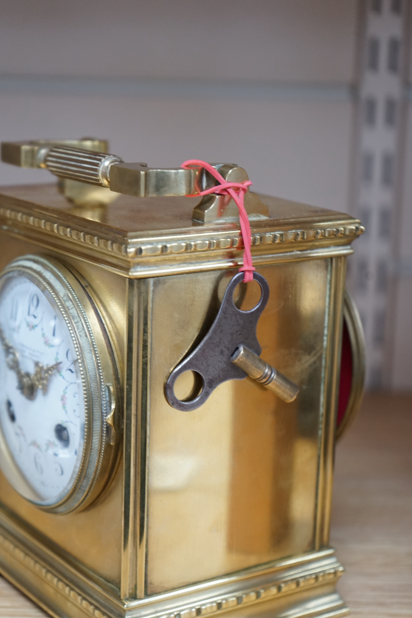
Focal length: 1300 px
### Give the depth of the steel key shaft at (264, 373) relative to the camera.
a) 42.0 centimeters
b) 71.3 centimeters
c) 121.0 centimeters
a

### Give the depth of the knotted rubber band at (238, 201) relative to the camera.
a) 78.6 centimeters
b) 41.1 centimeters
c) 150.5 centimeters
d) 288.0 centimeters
b

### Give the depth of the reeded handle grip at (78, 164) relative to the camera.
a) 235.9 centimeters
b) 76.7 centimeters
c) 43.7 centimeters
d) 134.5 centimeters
c

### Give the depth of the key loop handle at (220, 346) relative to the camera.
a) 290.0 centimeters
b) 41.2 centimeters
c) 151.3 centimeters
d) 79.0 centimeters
b

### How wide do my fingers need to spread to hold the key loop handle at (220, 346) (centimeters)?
1.8 centimeters.

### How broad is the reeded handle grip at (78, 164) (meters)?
0.010 meters.

